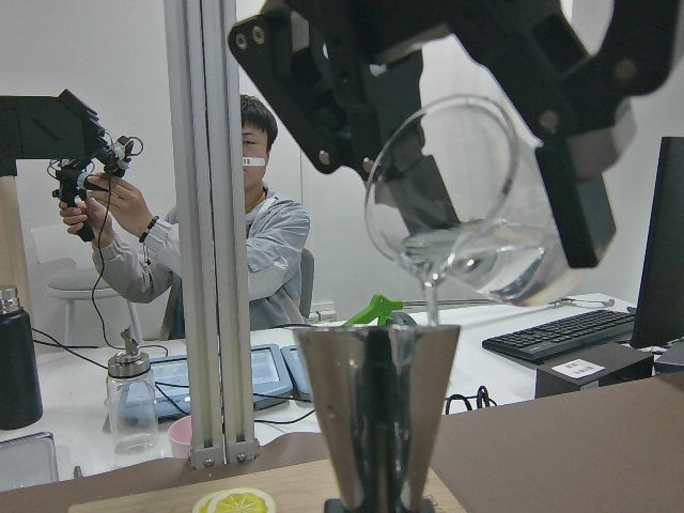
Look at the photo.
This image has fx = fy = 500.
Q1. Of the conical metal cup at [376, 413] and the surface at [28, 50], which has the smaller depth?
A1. Pretty sure it's the conical metal cup at [376, 413].

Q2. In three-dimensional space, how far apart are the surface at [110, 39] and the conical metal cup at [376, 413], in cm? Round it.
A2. Somewhere around 242 cm.

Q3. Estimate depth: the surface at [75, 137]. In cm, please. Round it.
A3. 97 cm, roughly.

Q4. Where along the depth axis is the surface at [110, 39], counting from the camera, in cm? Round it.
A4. I'd say 210 cm.

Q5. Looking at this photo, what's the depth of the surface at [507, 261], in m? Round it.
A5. Depth: 0.18 m.

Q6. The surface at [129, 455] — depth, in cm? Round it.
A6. Estimated at 66 cm.

